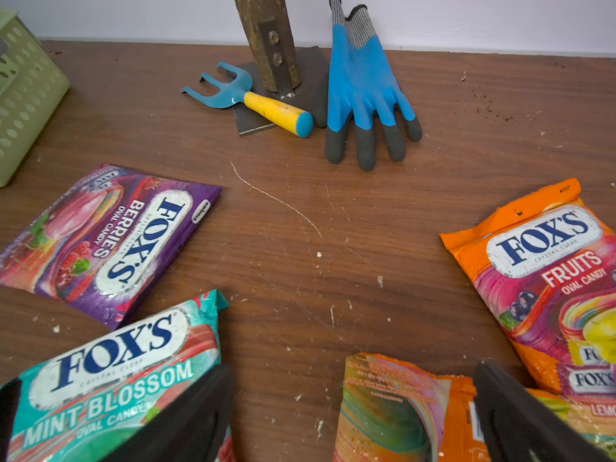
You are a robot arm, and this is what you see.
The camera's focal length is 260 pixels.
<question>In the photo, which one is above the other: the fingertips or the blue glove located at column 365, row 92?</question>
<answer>the blue glove located at column 365, row 92</answer>
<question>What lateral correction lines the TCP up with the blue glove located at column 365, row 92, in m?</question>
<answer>0.025 metres to the right</answer>
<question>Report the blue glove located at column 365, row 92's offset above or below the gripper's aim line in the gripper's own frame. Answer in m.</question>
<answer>0.090 metres up</answer>
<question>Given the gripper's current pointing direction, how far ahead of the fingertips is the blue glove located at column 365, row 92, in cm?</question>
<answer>28.6 centimetres</answer>
